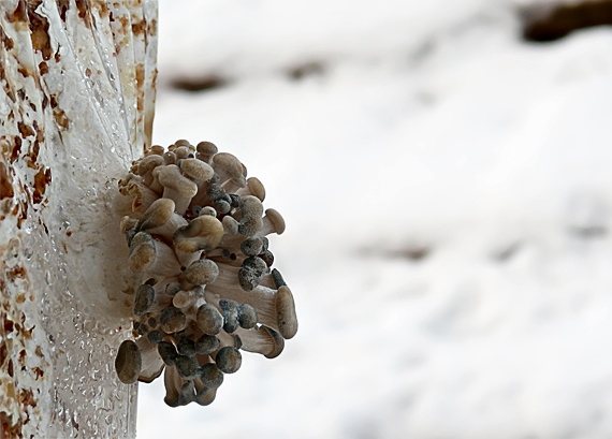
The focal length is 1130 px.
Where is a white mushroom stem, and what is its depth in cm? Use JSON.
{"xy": [246, 297], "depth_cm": 45.7}
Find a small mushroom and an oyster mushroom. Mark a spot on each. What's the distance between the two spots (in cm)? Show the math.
Small mushroom: at (286, 312), depth ≈ 45.2 cm
Oyster mushroom: at (199, 271), depth ≈ 43.5 cm
Offset across the image ≈ 3.8 cm
Depth offset = 45.2 − 43.5 = 1.7 cm
Distance = √(offset across the image² + depth offset²) = √(3.8² + 1.7²) = 4.2 cm
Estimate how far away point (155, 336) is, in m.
0.447
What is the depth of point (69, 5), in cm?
47.8
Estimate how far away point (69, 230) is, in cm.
45.4
